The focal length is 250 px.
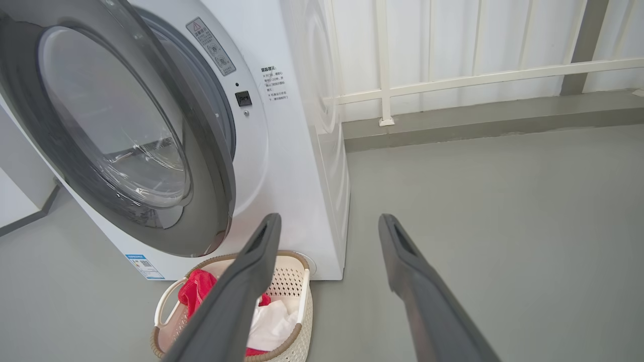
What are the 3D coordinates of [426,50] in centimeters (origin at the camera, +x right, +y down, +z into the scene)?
(52.2, -74.0, 118.8)

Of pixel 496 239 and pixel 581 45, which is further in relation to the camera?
pixel 581 45

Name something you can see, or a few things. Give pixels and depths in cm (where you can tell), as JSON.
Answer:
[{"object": "small dark latch", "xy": [244, 97], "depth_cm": 40.7}, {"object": "grey gasket", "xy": [223, 112], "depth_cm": 42.6}, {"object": "basket", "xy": [305, 301], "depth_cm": 45.0}, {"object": "door", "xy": [115, 126]}]

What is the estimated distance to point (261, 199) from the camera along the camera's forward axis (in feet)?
1.65

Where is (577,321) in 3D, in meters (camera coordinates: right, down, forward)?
(0.518, 0.242, 0.468)

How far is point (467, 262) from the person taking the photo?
2.079 feet

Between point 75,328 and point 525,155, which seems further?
point 525,155

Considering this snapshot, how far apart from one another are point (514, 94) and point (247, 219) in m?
1.54

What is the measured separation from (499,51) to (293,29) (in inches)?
50.65

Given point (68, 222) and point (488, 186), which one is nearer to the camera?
point (488, 186)

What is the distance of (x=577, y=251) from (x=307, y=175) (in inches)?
27.73

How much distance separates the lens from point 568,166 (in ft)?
2.83

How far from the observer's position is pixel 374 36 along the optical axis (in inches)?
46.62

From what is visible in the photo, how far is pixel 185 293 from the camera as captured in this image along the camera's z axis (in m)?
0.54

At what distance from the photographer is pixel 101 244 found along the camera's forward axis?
1.04m

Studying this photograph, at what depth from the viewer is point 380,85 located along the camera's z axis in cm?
126.9

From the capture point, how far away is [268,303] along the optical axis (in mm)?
569

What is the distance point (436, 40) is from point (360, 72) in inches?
14.94
